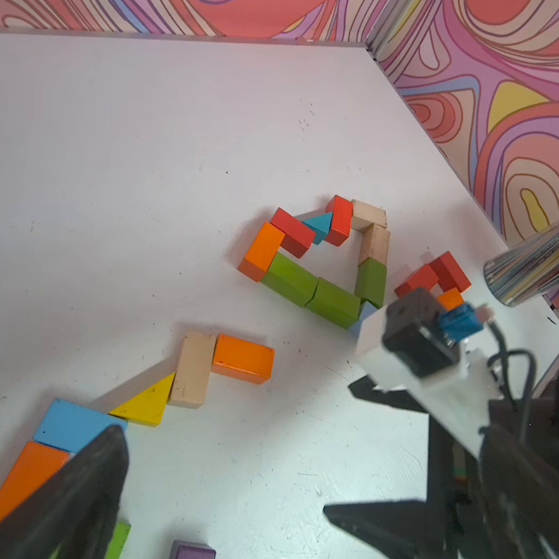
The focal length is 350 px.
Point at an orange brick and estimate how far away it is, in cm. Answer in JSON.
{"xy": [255, 264], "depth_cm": 40.2}
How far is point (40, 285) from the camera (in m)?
0.329
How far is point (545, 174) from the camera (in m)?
0.678
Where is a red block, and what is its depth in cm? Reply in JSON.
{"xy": [297, 242], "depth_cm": 44.3}
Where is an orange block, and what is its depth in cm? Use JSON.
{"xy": [241, 360], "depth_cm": 34.4}
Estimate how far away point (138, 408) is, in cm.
29.1
